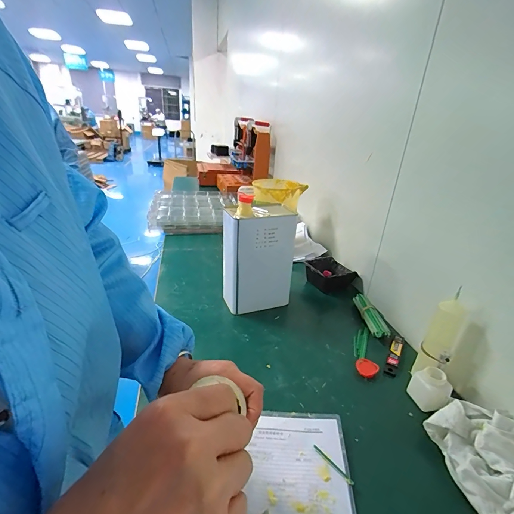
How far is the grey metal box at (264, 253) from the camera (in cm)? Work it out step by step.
Edges: (259, 206), (259, 311)
Actual size ≈ 27.0 cm
Size in pixels = 311 - 206 = 105 px
Focal length ≈ 300 px
Depth = focal length × actual size / size in pixels = 300 × 27.0 / 105 = 77.1 cm
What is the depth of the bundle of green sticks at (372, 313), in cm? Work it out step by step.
Edges: (357, 293), (384, 337)
Actual size ≈ 13.2 cm
Size in pixels = √((384 - 357)² + (337 - 293)²) = 52 px
Depth = focal length × actual size / size in pixels = 300 × 13.2 / 52 = 76.2 cm
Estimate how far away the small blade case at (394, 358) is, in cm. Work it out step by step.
Edges: (399, 336), (388, 375)
Actual size ≈ 9.1 cm
Size in pixels = √((399 - 388)² + (375 - 336)²) = 41 px
Depth = focal length × actual size / size in pixels = 300 × 9.1 / 41 = 66.6 cm
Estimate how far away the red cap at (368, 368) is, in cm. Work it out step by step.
Edges: (355, 368), (379, 368)
Actual size ≈ 5.0 cm
Size in pixels = 379 - 355 = 24 px
Depth = focal length × actual size / size in pixels = 300 × 5.0 / 24 = 62.5 cm
